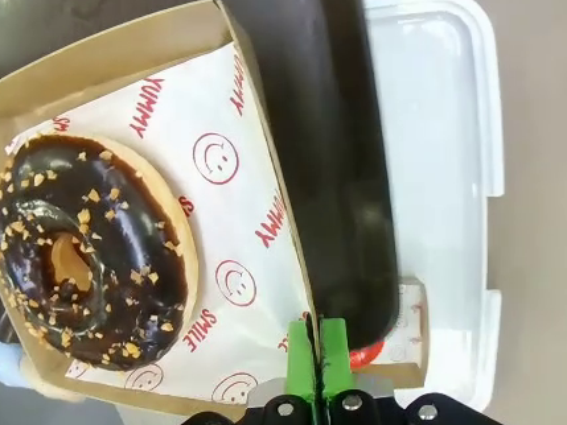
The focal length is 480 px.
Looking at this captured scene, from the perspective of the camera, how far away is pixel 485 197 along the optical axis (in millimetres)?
425

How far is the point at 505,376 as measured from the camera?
19.84 inches

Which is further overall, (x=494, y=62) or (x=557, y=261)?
(x=557, y=261)

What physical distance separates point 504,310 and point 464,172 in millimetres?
170

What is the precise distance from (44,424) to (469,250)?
2707mm

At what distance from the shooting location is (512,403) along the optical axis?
51.8 centimetres

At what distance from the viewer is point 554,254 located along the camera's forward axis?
0.447 metres

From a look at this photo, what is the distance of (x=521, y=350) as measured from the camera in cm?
48.9

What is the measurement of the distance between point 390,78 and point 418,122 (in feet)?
0.148

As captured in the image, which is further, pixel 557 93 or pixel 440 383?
pixel 440 383

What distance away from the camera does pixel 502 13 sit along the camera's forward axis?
373 mm

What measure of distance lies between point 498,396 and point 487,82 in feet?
1.219

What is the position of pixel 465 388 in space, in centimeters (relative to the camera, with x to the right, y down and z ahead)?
(21.4, 20.5, 50.8)

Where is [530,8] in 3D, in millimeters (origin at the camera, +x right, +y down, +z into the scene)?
(225, -184, 368)

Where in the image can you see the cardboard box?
(250, 140)

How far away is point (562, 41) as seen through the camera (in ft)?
1.230

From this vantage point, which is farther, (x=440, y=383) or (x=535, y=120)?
(x=440, y=383)

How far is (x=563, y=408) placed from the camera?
1.706 ft
